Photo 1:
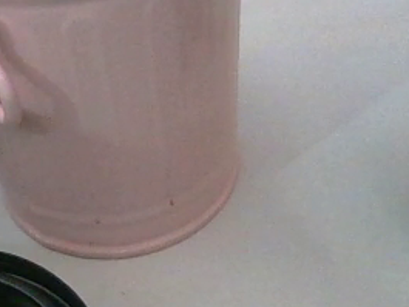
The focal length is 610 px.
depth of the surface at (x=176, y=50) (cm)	16.3
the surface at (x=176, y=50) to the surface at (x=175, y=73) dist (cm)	0.7
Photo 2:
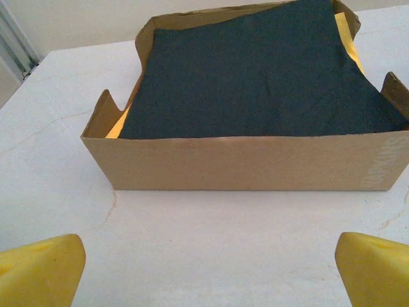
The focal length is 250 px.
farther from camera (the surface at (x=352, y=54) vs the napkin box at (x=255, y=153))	surface at (x=352, y=54)
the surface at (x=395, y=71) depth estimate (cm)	26.1
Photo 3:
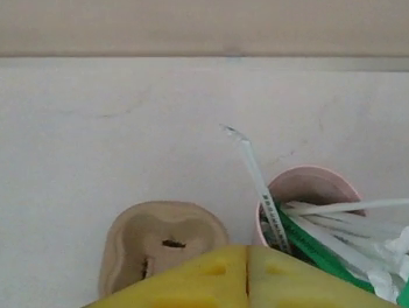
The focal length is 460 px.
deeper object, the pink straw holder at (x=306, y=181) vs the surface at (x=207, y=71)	surface at (x=207, y=71)
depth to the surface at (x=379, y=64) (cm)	58.1
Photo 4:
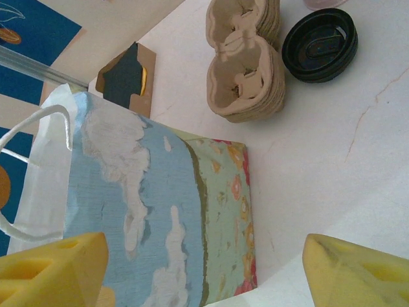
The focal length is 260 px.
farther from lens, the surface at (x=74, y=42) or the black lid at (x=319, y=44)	surface at (x=74, y=42)
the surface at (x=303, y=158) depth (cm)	34.8
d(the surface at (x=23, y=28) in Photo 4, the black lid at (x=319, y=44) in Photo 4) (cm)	82.0
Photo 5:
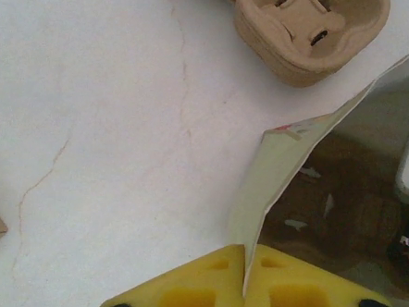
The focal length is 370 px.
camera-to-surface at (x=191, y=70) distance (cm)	34.4
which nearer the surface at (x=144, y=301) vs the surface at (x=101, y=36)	surface at (x=144, y=301)
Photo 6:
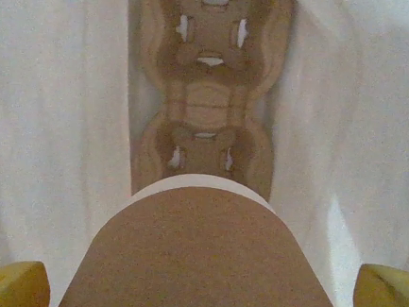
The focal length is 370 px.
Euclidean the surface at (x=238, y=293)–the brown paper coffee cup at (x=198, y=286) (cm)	0.7
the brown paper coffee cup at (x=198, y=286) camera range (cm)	6.6
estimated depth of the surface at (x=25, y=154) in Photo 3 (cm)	54.5
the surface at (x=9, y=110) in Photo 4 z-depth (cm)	79.1
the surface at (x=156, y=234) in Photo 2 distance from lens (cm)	17.2
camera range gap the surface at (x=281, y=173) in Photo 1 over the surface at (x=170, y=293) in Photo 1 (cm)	3.8
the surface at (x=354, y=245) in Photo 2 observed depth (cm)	8.3
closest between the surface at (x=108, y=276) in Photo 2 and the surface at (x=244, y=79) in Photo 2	surface at (x=108, y=276) in Photo 2
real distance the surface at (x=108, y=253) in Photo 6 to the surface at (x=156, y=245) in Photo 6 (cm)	1.1
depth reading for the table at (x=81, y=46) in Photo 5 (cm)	34.9
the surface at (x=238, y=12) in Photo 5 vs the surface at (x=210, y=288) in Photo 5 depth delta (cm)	19.9
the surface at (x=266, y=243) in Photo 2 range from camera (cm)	15.8
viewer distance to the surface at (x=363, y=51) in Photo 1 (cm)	28.6
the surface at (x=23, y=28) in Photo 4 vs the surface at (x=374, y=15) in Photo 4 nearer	surface at (x=374, y=15) in Photo 4
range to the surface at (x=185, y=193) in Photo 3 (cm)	51.8
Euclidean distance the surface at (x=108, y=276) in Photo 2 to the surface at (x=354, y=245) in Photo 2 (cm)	14.1
